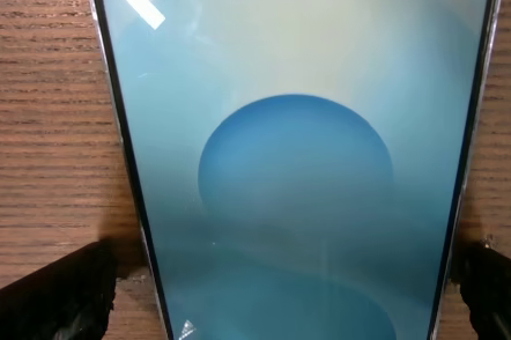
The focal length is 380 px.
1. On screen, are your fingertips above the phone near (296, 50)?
no
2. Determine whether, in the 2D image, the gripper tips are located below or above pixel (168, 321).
above
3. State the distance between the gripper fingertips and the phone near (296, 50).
5.5 cm
